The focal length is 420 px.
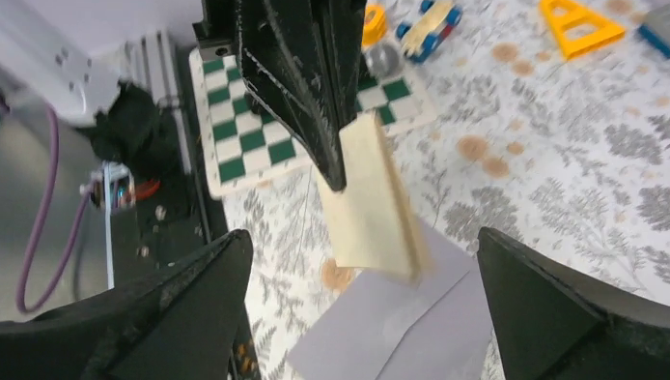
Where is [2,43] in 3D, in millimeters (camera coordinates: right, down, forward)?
(-303, -135, 401)

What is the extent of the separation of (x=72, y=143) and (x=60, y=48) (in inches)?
11.37

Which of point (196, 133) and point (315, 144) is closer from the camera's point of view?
point (315, 144)

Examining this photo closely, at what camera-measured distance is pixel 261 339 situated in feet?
1.55

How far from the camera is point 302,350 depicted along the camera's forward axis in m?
0.46

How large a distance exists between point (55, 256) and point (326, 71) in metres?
0.56

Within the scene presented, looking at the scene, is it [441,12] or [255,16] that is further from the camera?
[441,12]

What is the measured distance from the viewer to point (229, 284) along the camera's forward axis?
0.419ft

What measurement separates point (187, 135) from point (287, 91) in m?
0.49

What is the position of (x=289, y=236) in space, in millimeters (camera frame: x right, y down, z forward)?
(-56, 58, 529)

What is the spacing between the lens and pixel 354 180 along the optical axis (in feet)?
0.59

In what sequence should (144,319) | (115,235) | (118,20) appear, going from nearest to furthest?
1. (144,319)
2. (115,235)
3. (118,20)

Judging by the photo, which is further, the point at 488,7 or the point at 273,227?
the point at 488,7

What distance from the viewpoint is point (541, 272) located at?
9.5 cm

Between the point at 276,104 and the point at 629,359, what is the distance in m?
0.18

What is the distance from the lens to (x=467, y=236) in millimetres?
482

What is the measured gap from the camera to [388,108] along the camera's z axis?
0.59 meters

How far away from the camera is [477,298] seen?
0.45m

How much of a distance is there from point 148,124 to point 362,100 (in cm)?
28.8

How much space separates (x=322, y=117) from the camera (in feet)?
0.61

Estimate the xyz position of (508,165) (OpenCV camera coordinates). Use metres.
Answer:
(0.220, -0.031, 0.515)

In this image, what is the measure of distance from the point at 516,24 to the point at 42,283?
0.76 meters

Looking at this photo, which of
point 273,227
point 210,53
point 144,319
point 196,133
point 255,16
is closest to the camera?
point 144,319
